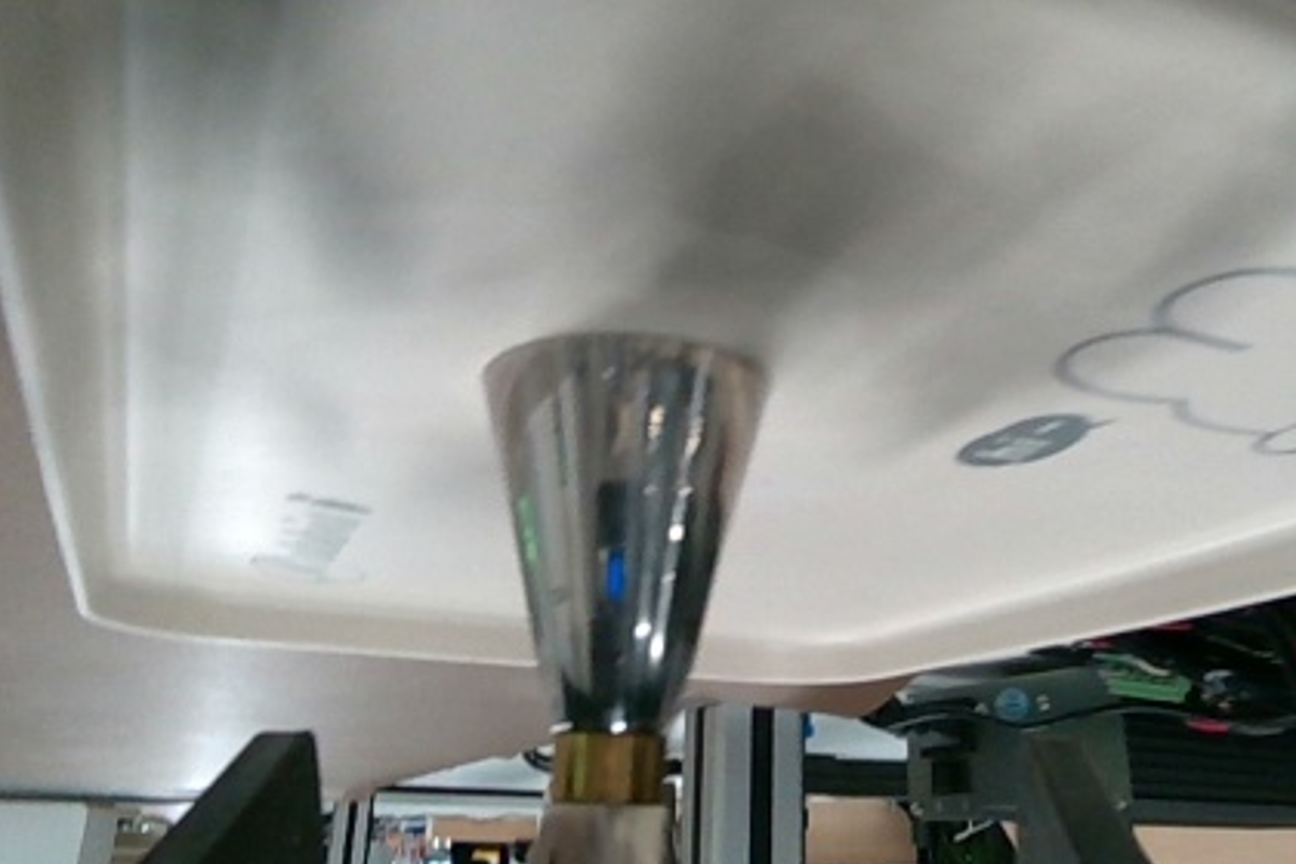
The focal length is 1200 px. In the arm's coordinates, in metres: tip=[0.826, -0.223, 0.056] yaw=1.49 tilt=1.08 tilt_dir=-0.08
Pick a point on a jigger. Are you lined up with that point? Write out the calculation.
Jigger: pixel (621, 529)
Going straight down, the gripper lands at: (675, 421)
Error right in the image ≈ -0.005 m
Error up in the image ≈ 0.024 m, after correcting for the viewing angle (in raw pixels, the point is below the landing spot)
Image right, in the arm's axes = (cos(yaw), sin(yaw)) = (cos(1.49), sin(1.49)) = (0.081, 0.997)
Image up, in the arm's axes = (-sin(yaw), cos(yaw)) = (-0.997, 0.081)
Move = error right × image right + error up × image up = -0.005 × (0.081, 0.997) + 0.024 × (-0.997, 0.081) = (-0.024, -0.003) m
New position = tip + move = (0.826, -0.223) + (-0.024, -0.003) = (0.802, -0.226) m
Distance to move = √((-0.024)² + (-0.003)²) = 0.024 m
Lined up (within 0.02 m)? 0.024 ≥ 0.02, so no
